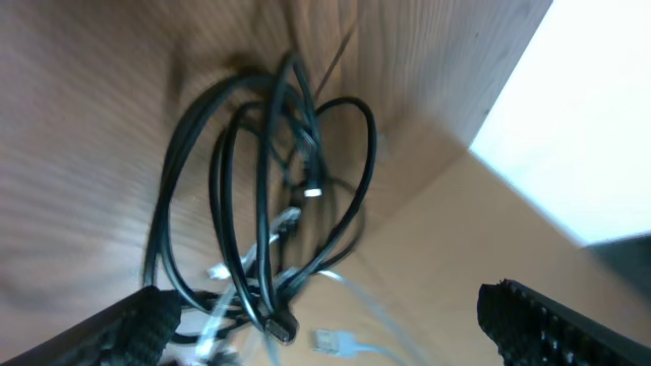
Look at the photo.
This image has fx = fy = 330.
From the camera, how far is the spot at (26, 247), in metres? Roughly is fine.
0.16 metres

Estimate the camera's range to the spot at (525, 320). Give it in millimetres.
75 millimetres

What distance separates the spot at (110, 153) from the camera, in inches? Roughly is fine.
6 inches

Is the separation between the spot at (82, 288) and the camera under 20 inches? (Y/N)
Y

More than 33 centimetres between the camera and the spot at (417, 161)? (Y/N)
Y

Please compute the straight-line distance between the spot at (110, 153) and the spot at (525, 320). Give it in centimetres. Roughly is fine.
17 centimetres

